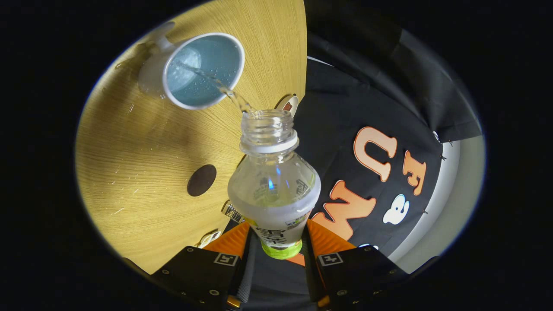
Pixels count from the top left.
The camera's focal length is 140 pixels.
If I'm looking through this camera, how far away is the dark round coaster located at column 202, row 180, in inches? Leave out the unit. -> 11.6
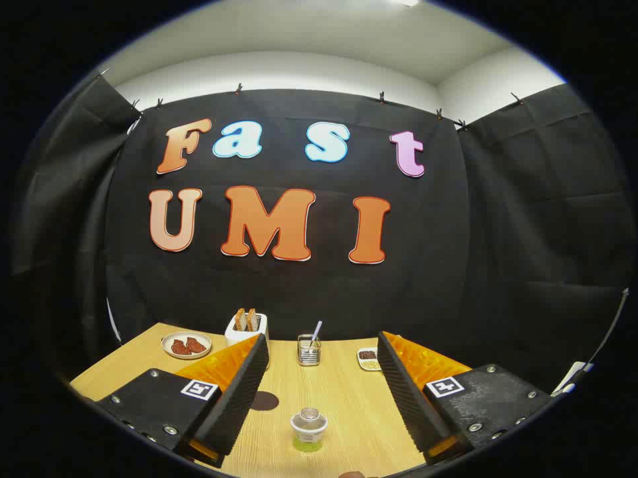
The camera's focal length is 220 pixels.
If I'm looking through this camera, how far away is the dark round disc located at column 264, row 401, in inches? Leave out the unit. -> 14.4
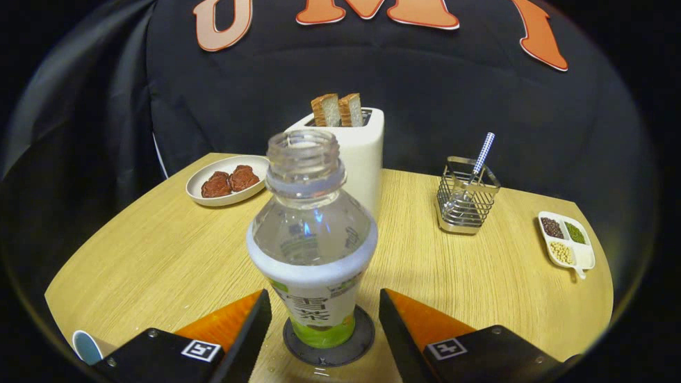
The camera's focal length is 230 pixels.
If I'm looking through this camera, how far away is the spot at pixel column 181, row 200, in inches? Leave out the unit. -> 16.4
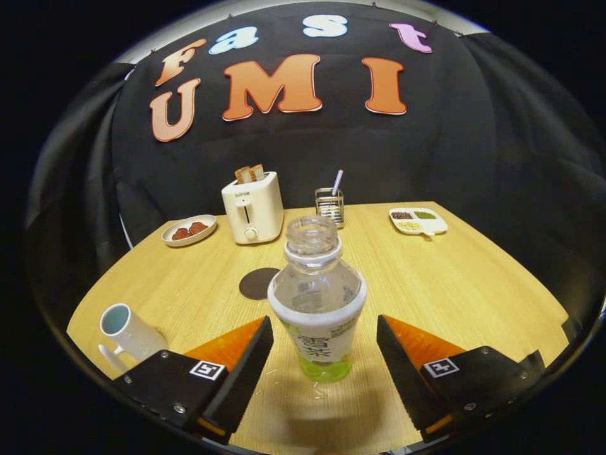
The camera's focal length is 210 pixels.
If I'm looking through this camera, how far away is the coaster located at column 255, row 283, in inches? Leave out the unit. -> 12.5
